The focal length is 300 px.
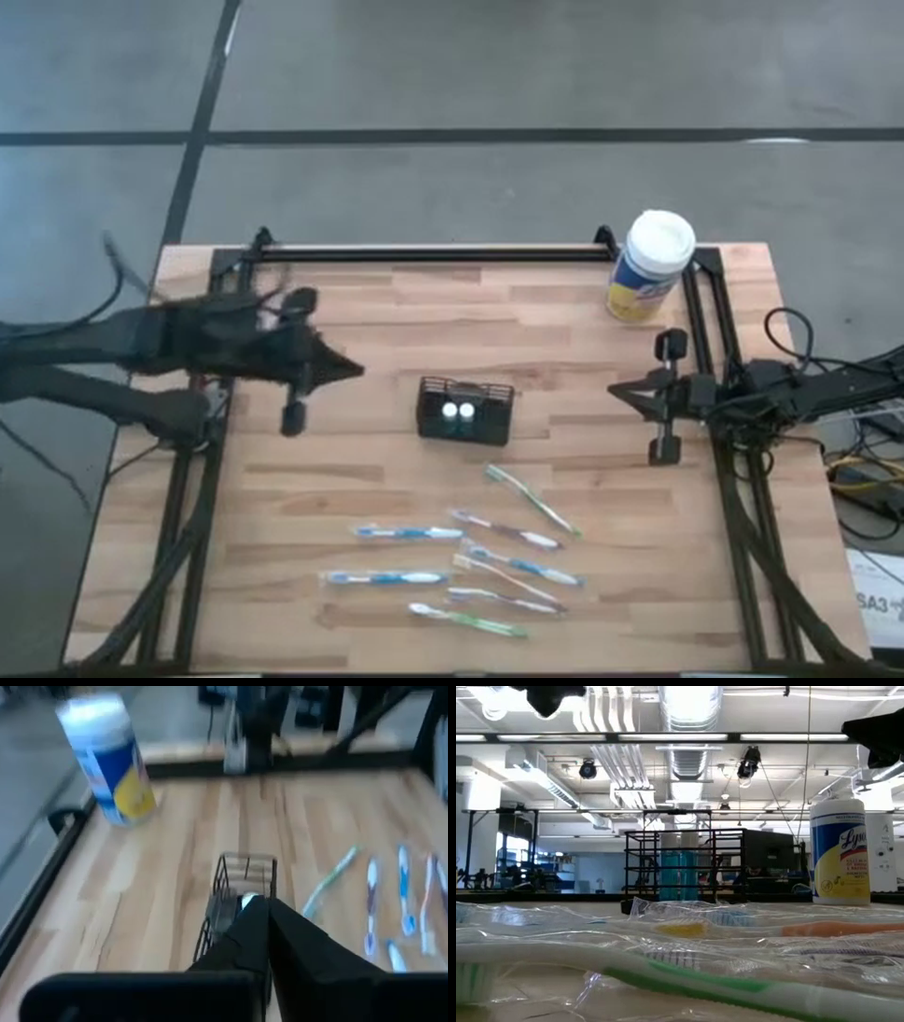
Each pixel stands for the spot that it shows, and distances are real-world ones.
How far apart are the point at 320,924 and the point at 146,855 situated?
0.36m

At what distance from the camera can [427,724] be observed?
668 millimetres

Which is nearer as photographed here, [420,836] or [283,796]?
[420,836]

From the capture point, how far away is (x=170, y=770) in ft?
2.81

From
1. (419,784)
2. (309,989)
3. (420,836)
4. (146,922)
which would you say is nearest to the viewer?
(309,989)

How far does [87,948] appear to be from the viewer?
476 mm

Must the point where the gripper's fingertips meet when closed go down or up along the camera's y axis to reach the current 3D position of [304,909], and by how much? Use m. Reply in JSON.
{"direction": "down", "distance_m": 0.070}

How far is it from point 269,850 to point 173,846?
0.646 feet

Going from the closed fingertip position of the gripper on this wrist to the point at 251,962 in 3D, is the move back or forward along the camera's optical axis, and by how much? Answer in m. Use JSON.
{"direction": "back", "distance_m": 0.047}

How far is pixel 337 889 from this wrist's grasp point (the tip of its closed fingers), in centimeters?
43.8

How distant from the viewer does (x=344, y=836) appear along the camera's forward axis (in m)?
0.60

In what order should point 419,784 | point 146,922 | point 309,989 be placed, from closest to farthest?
1. point 309,989
2. point 146,922
3. point 419,784

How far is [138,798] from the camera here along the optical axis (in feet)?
2.08

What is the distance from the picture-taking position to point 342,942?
436mm

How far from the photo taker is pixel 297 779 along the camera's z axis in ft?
2.58

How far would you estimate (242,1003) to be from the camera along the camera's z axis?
0.04 meters

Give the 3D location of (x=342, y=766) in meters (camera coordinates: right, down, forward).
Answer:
(0.312, -0.231, 0.784)

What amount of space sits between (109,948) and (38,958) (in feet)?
0.35

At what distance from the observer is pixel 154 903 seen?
0.53m

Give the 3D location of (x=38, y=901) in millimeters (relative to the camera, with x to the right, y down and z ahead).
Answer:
(-327, 83, 543)

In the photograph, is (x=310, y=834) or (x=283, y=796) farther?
(x=283, y=796)

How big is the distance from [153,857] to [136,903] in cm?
11.1

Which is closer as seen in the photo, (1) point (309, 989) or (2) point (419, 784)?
(1) point (309, 989)

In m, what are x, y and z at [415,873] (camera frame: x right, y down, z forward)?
(0.340, 0.034, 0.516)

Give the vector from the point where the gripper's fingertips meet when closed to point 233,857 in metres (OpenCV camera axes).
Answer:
(0.004, -0.012, 0.476)

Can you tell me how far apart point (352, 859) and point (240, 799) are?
0.31 metres

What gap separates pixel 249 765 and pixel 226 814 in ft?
0.49
